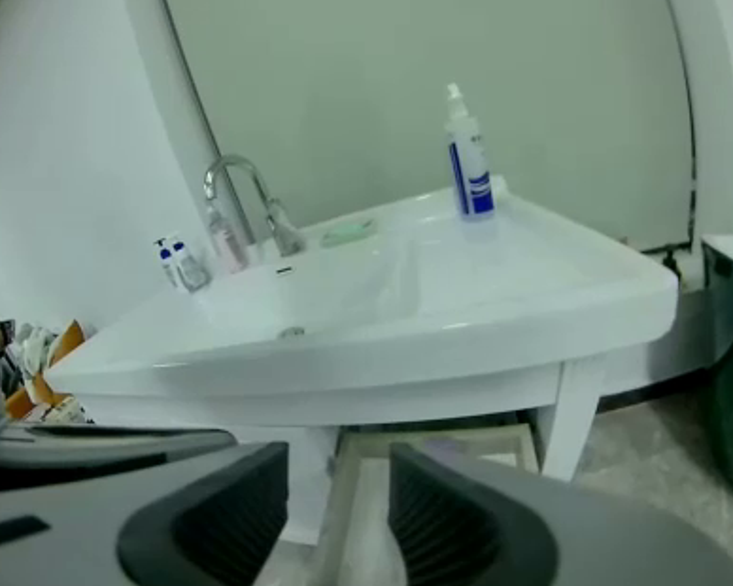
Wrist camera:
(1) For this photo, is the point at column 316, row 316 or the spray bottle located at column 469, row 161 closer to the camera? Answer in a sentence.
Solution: Comparing the point at column 316, row 316 and the spray bottle located at column 469, row 161, the smaller distance from the camera belongs to the spray bottle located at column 469, row 161.
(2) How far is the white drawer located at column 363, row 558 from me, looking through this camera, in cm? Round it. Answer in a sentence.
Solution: The white drawer located at column 363, row 558 is at a depth of 28 cm.
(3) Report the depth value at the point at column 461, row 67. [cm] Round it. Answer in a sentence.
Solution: The point at column 461, row 67 has a depth from the camera of 63 cm.
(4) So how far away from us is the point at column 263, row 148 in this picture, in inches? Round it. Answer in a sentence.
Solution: Along the camera's viewing axis, the point at column 263, row 148 is 31 in out.
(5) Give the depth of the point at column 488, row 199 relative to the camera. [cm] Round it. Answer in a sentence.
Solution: Relative to the camera, the point at column 488, row 199 sits at a depth of 48 cm.
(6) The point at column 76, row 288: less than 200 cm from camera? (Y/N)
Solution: Y.
